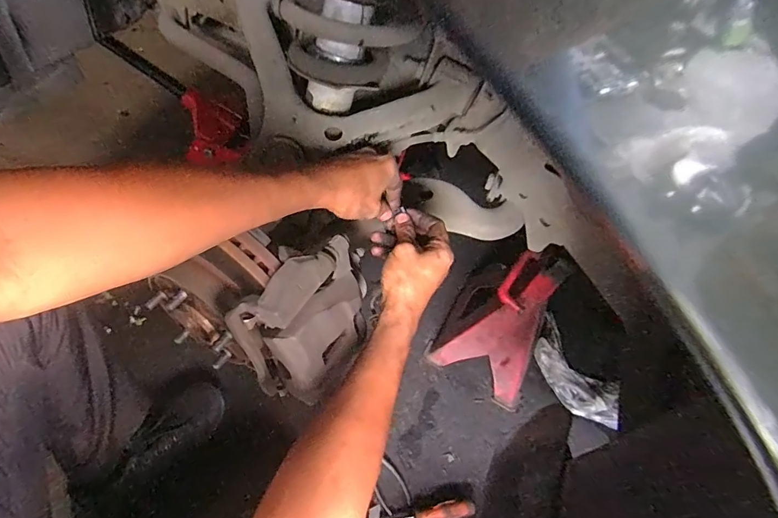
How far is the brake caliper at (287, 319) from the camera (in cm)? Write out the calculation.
Endpoints: (257, 381), (365, 281)
Actual size ~ 15.5 cm
Apparent size = sqrt((365 - 257)**2 + (381 - 281)**2) = 147 px
Focal length ~ 420 px
Distance = focal length * actual size / apparent size = 420 * 15.5 / 147 = 44.3 cm
